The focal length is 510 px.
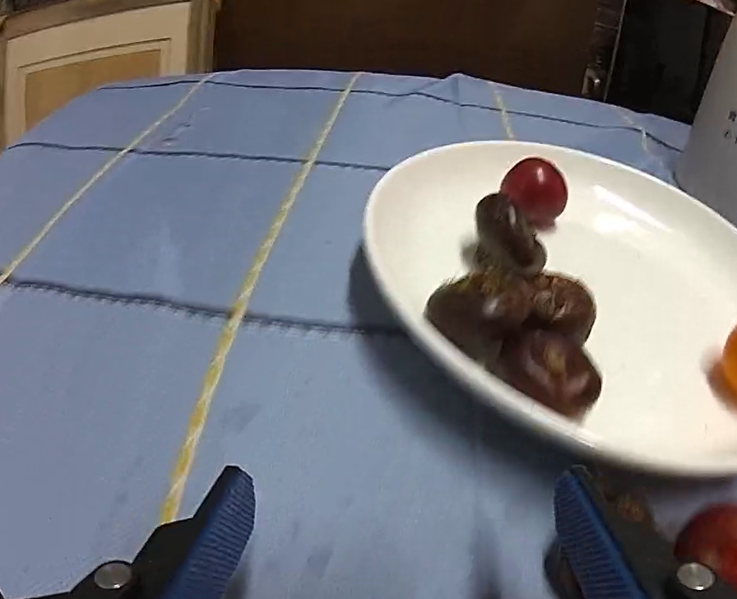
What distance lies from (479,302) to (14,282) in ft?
0.824

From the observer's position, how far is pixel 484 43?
0.987 metres

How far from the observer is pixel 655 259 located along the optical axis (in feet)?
0.934

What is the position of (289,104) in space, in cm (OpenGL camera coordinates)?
(-7.5, 18.3, -44.7)

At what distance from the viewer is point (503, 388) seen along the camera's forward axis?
6.12 inches

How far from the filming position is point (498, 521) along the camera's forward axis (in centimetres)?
15.8

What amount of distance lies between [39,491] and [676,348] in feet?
0.970

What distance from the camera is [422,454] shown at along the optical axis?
179 mm

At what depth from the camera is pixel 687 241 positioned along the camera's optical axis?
290mm

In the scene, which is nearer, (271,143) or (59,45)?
(271,143)

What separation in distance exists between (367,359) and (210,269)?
0.330ft

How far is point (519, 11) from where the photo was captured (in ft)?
3.081

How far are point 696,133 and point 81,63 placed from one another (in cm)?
119.9

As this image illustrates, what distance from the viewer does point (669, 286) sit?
0.869 ft

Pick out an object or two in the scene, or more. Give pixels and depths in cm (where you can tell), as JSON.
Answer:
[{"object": "red fruit", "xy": [535, 188], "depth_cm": 27.5}, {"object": "plate", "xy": [724, 456]}]

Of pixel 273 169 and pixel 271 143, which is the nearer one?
pixel 273 169

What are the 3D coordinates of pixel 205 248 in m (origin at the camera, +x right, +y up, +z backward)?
(-0.090, 0.029, -0.270)

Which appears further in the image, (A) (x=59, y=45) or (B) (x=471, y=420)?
(A) (x=59, y=45)
